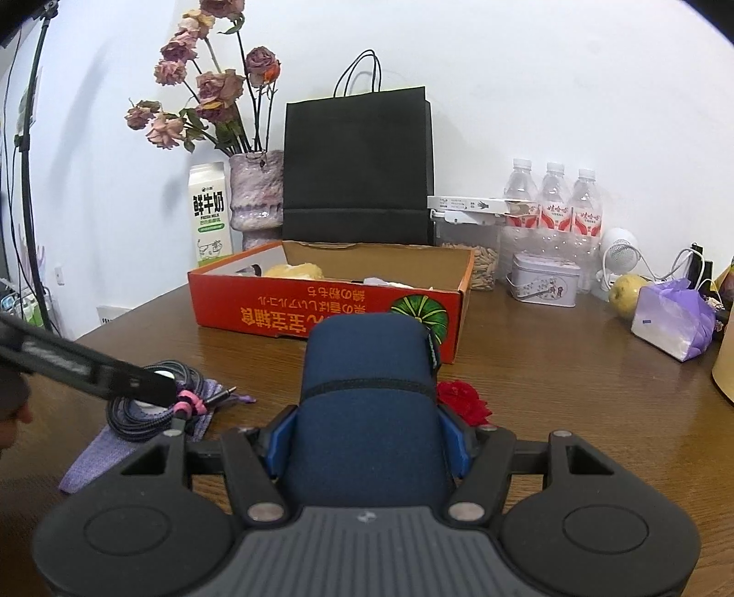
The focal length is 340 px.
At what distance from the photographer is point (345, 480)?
9.5cm

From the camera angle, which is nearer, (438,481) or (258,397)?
(438,481)

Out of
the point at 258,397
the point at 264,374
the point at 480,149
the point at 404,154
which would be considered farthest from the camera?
the point at 480,149

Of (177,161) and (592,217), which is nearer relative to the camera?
(592,217)

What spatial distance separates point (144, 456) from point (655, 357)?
0.467m

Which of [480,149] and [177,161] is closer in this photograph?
[480,149]

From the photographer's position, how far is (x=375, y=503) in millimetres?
89

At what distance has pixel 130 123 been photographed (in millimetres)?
479

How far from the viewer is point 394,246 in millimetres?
512

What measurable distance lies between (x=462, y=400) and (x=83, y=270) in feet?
4.771

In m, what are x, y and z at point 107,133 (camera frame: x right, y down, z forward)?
(-0.856, -0.648, 0.727)

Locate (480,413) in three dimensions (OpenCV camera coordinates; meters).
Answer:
(0.071, 0.052, 0.202)

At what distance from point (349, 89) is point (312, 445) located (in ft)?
2.194

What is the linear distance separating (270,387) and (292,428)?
17.5 centimetres

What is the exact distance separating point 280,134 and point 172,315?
435mm

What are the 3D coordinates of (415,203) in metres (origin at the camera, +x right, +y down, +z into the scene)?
(0.073, -0.194, 0.491)

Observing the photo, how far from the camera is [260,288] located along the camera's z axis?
1.138ft

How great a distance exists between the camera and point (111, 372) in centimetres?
12.9

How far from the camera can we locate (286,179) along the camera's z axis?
54.3 centimetres

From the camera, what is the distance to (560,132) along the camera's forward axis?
1.530ft

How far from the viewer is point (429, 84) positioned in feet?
1.650

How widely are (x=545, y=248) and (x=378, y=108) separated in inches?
14.19

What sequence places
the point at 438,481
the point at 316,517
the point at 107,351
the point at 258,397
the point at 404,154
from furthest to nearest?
1. the point at 404,154
2. the point at 107,351
3. the point at 258,397
4. the point at 438,481
5. the point at 316,517
